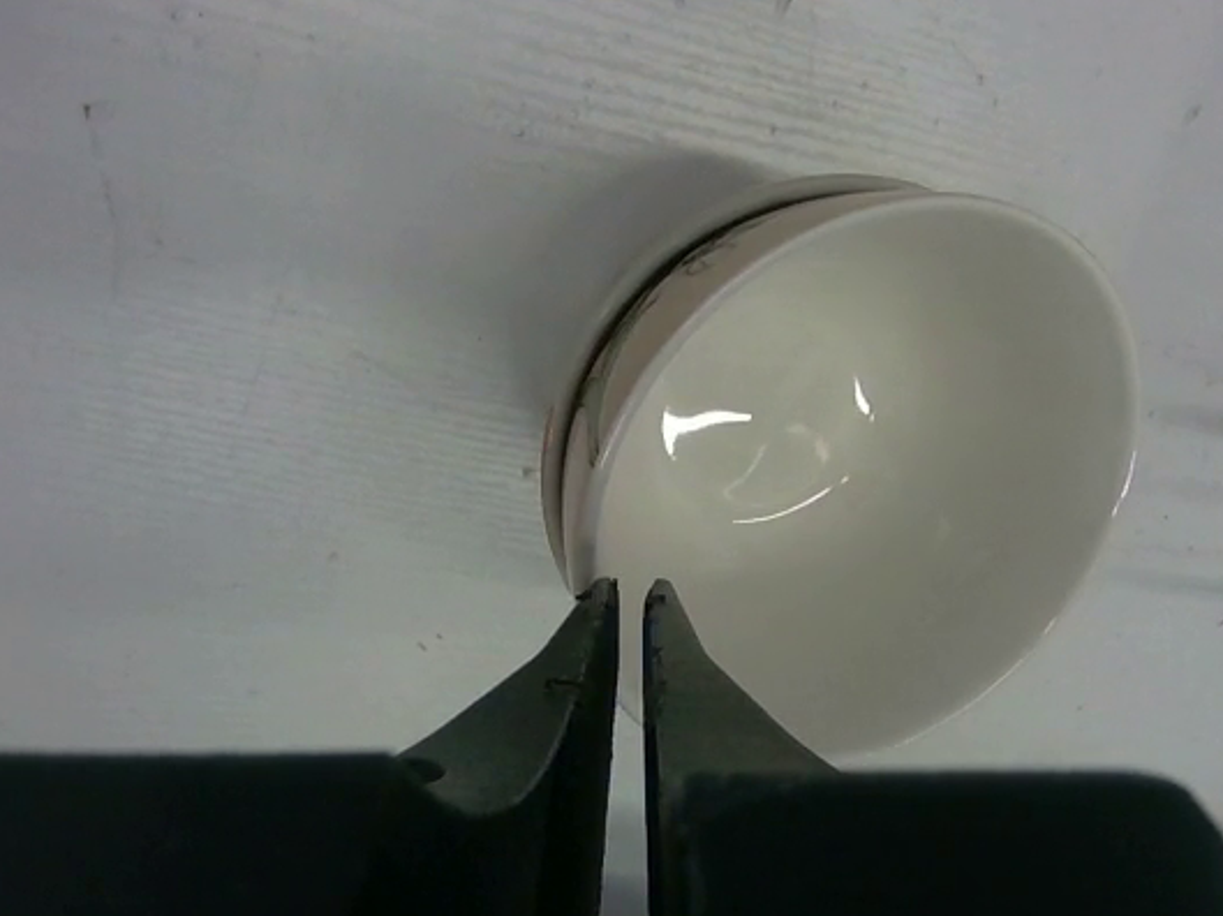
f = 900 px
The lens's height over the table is 8.9 in.
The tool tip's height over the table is 4.0 in.
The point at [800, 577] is 1.5 in above the table.
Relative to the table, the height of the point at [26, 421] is 0.0 in.
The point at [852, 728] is 3.2 in above the table.
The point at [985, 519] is 2.5 in above the table.
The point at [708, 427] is 0.6 in above the table.
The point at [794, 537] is 1.1 in above the table.
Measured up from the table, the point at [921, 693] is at 3.2 in.
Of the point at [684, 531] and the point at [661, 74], the point at [661, 74] is lower.
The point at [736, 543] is 1.0 in above the table.
